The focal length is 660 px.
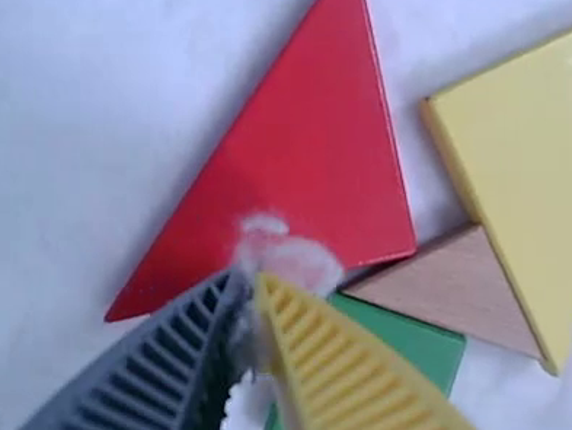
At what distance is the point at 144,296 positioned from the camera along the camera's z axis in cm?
13.7

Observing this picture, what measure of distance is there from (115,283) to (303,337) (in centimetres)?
5.5

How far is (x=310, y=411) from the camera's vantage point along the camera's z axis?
9.4 centimetres

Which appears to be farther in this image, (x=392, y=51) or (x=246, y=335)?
(x=392, y=51)

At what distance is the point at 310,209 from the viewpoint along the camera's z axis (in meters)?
0.14

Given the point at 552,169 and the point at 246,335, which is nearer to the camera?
the point at 246,335

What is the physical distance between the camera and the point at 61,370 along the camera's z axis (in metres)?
0.15

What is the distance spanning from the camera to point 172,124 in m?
0.14

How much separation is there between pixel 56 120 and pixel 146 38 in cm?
2.7

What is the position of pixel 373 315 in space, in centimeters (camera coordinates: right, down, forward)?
(1.9, 2.1, 14.2)

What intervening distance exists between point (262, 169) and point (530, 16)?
0.238 feet

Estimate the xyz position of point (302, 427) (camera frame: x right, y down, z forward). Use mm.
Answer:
(2, 29, 94)

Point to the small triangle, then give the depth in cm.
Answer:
(450,287), 14.3 cm

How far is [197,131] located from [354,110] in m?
0.04

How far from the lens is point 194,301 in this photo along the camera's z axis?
0.370 feet

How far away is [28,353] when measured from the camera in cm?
14.5

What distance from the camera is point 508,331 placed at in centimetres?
14.5
